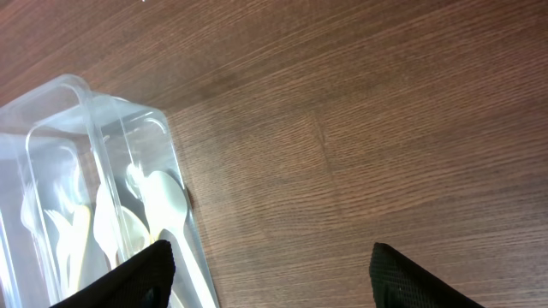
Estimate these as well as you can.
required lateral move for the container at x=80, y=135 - left
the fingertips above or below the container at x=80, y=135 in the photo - below
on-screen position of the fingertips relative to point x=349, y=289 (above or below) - above
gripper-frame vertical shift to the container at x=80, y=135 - down by 4.4cm
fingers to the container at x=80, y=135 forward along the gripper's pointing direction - 23.0cm
